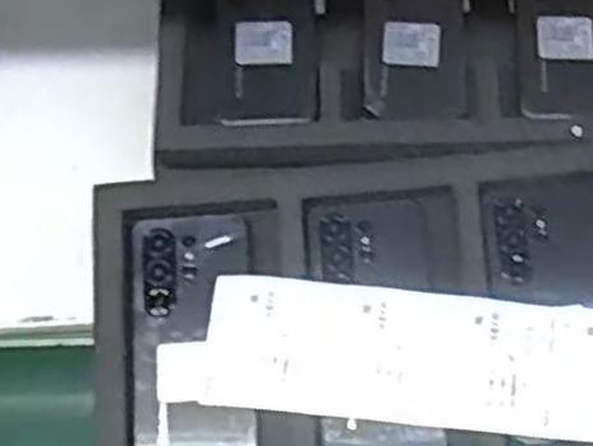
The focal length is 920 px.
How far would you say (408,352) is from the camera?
57.2 centimetres

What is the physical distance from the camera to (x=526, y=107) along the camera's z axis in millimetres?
672

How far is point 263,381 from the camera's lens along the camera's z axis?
578mm

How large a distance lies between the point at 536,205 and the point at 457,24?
0.18m

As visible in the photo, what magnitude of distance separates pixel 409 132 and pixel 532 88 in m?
0.10

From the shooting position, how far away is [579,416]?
0.55 metres

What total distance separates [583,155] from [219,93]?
26.7 cm

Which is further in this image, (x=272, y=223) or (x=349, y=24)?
(x=349, y=24)

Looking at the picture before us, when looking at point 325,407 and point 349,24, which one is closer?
point 325,407

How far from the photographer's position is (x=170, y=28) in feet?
2.33

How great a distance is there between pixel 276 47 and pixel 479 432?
1.089ft

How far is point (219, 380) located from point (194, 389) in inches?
0.63

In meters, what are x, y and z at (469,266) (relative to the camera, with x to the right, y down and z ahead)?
(0.112, 0.028, 0.593)

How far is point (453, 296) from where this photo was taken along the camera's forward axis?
1.903ft

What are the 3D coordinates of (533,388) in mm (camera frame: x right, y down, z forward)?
(146, 102, 555)

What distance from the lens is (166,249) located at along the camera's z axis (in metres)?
0.61

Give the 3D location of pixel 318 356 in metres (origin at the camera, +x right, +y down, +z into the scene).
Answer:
(0.014, 0.084, 0.577)

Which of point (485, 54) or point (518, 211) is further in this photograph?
point (485, 54)

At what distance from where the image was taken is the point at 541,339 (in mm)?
563

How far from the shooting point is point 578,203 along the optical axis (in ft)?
1.95

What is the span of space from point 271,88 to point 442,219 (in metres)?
0.18
